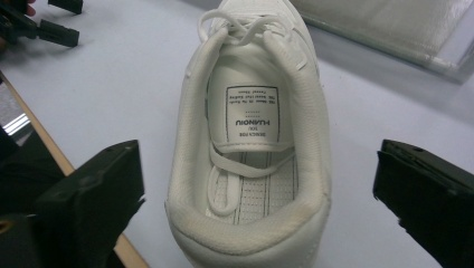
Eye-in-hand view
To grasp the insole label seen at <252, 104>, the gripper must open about 3.4 centimetres.
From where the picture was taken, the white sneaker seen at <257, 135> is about 15.4 centimetres away.
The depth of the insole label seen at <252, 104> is 15.8 centimetres.
